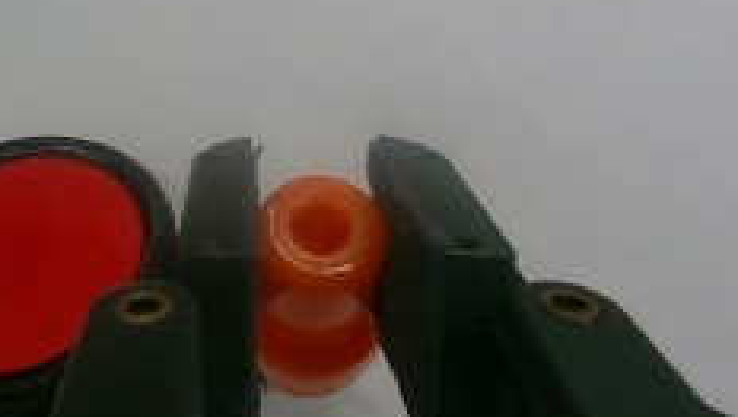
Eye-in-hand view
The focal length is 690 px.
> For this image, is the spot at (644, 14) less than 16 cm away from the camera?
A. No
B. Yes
A
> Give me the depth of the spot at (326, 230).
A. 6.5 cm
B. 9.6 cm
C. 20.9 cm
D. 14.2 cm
B
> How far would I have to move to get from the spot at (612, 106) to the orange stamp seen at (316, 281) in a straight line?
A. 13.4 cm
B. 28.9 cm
A
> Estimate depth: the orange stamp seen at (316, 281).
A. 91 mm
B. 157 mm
A
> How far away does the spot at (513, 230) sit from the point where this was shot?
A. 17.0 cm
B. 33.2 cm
A
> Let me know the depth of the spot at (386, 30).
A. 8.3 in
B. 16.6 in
A
